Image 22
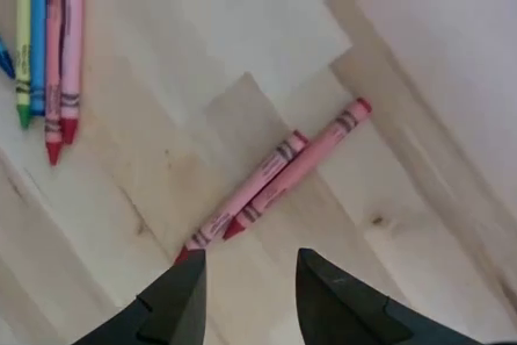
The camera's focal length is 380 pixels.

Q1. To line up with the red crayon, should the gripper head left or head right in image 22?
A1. right

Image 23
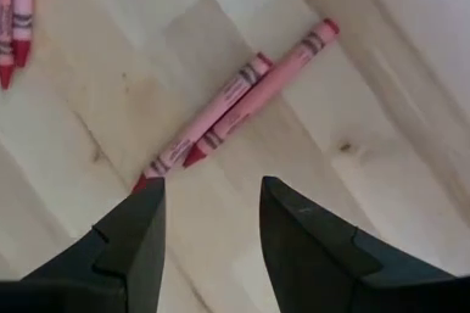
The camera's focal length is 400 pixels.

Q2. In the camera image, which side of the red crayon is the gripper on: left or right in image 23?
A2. left

